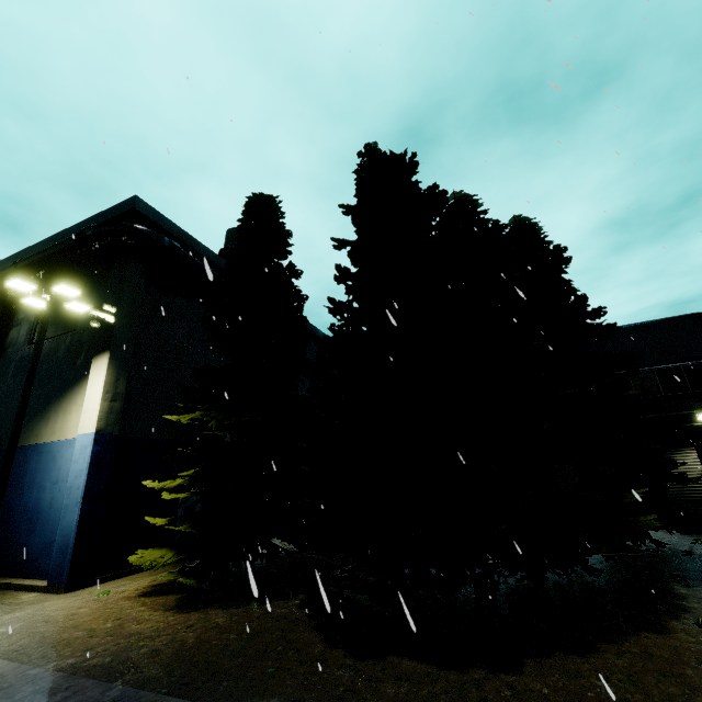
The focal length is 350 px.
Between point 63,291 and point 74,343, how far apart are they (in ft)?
17.4

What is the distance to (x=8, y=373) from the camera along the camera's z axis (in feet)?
59.2

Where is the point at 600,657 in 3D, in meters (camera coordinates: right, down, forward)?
(4.11, 5.05, 5.78)

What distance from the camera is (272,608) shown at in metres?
9.00

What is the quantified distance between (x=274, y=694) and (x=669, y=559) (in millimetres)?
12767

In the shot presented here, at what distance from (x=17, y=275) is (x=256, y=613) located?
41.9ft

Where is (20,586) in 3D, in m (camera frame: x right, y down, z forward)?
(-11.69, 8.32, 12.41)

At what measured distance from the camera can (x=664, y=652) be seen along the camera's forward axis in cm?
583

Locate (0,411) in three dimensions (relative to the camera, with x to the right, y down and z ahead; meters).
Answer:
(-17.22, 2.99, 17.25)

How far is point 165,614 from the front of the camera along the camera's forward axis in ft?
29.5

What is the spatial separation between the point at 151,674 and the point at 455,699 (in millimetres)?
5144

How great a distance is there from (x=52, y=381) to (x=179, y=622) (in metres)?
13.5

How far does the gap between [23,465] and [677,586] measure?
23314mm

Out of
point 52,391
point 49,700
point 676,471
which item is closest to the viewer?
point 49,700

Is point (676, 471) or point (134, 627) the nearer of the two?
point (134, 627)

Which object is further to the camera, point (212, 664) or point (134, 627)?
point (134, 627)

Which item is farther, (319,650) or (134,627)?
(134,627)

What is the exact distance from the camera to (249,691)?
5.43m

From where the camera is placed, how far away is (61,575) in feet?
38.6

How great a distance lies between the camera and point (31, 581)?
496 inches

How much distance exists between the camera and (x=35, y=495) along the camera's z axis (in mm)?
14328

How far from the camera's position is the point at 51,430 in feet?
49.9

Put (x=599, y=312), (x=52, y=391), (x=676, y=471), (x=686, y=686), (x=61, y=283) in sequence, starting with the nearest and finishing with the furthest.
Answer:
(x=686, y=686), (x=61, y=283), (x=599, y=312), (x=52, y=391), (x=676, y=471)
